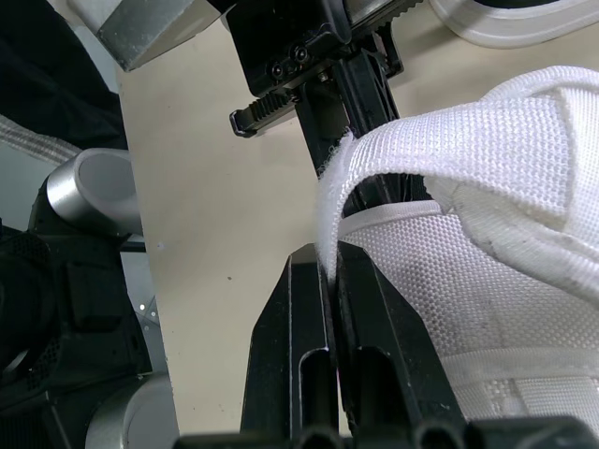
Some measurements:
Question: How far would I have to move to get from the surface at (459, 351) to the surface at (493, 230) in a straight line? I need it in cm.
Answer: 3.4 cm

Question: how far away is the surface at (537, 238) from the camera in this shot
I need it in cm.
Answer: 7.3 cm

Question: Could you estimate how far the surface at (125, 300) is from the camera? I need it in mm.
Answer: 336 mm

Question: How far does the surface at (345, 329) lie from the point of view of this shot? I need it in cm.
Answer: 6.9 cm

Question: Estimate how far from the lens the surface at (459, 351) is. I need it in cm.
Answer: 9.4 cm

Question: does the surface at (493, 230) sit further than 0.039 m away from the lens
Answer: Yes

